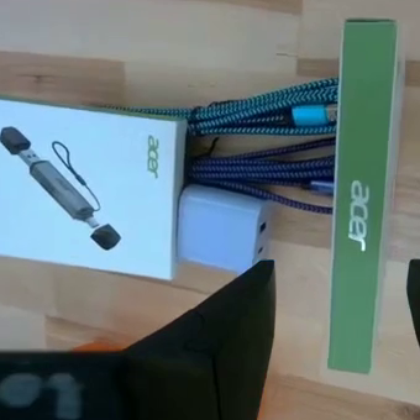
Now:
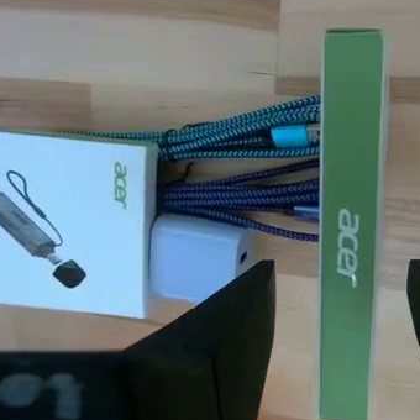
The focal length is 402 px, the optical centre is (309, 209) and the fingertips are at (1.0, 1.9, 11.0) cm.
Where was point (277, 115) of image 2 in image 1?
[297, 95]
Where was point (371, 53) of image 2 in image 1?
[385, 43]
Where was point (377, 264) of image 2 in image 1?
[385, 235]
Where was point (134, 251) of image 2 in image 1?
[163, 218]
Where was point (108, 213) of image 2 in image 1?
[141, 182]
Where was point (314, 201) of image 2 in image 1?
[330, 177]
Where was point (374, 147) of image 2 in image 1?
[385, 127]
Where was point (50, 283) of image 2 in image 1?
[88, 244]
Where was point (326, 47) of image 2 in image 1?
[345, 35]
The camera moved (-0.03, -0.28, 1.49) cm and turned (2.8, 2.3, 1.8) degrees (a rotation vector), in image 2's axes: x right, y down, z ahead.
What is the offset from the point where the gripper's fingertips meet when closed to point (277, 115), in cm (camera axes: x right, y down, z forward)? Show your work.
Same point in image 1: (297, 95)
Lens distortion: small
Without the rotation = (297, 95) rotated by (-2.8, -2.3, -1.8) degrees = (278, 116)
Shift in x = 278 - 277 = 1 px, too small to triangulate
Depth by eye ≈ 18.4 cm
Right of the camera = (x - centre x) · depth / focal length = (277 - 309) · 18.4 / 402 = -1.5 cm
Down from the camera = (y - centre y) · depth / focal length = (115 - 209) · 18.4 / 402 = -4.3 cm
Offset = (right, down, depth) - fingertips = (-1.5, -4.3, 18.4) - (1.0, 1.9, 11.0) = (-2.5, -6.2, 7.4) cm
Would the fingertips close on that exact spot? no
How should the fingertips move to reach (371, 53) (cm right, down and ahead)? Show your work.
Same point in image 1: (385, 43)
Lens distortion: small, but the shift is too small to rely on once the turn is undone
Depth by eye ≈ 10.4 cm
Right of the camera = (x - centre x) · depth / focal length = (371 - 309) · 10.4 / 402 = 1.6 cm
Down from the camera = (y - centre y) · depth / focal length = (53 - 209) · 10.4 / 402 = -4.0 cm
Offset = (right, down, depth) - fingertips = (1.6, -4.0, 10.4) - (1.0, 1.9, 11.0) = (0.6, -5.9, -0.6) cm
Would the fingertips close on that exact spot? no
